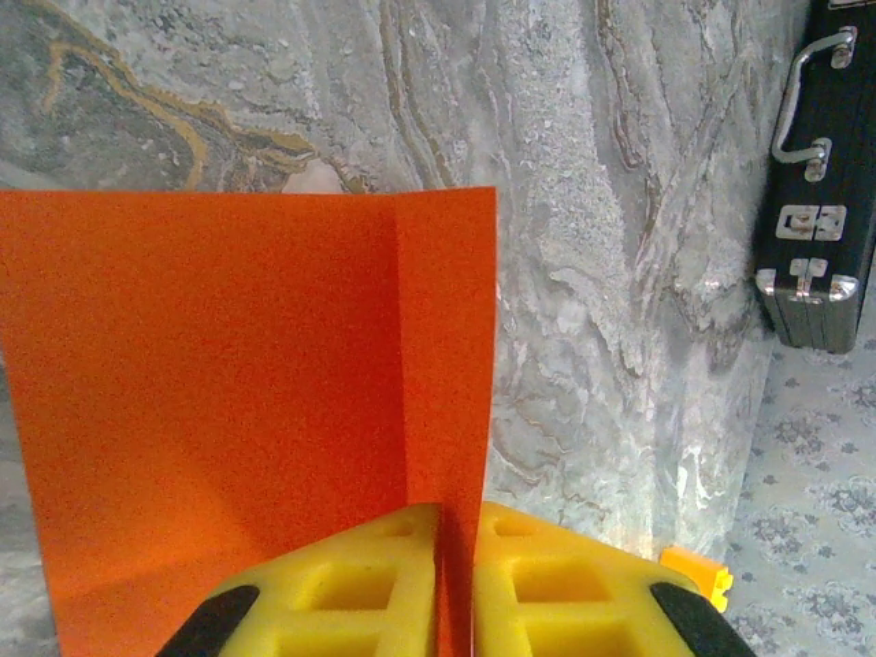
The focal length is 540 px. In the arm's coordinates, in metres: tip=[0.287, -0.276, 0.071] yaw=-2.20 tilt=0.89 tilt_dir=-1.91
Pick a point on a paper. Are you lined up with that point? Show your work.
Paper: at (233, 396)
Where the gripper would land, going straight down: (284, 448)
Gap right in the picture: about -0.010 m
Gap up in the picture: about 0.016 m
Picture right, in the arm's axes = (cos(yaw), sin(yaw)) = (cos(-2.20), sin(-2.20)) = (-0.589, -0.808)
Picture up, in the arm's axes = (-sin(yaw), cos(yaw)) = (0.808, -0.589)
Move = gap right * picture right + gap up * picture up = -0.010 * (-0.589, -0.808) + 0.016 * (0.808, -0.589) = (0.019, -0.001) m
New position = tip + move = (0.287, -0.276) + (0.019, -0.001) = (0.306, -0.277) m
Length of the move = sqrt(0.019^2 + (-0.001)^2) = 0.019 m
Lined up (within 0.02 m)? 0.019 < 0.02, so yes
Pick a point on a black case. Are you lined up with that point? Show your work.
Black case: at (820, 177)
Where the gripper would land, going straight down: (284, 448)
Gap right in the picture: about 0.434 m
Gap up in the picture: about 0.078 m
Picture right, in the arm's axes = (cos(yaw), sin(yaw)) = (cos(-2.20), sin(-2.20)) = (-0.589, -0.808)
Picture up, in the arm's axes = (-sin(yaw), cos(yaw)) = (0.808, -0.589)
Move = gap right * picture right + gap up * picture up = 0.434 * (-0.589, -0.808) + 0.078 * (0.808, -0.589) = (-0.193, -0.397) m
New position = tip + move = (0.287, -0.276) + (-0.193, -0.397) = (0.094, -0.673) m
Length of the move = sqrt((-0.193)^2 + (-0.397)^2) = 0.441 m
Lined up (within 0.02 m)? 0.441 >= 0.02, so no
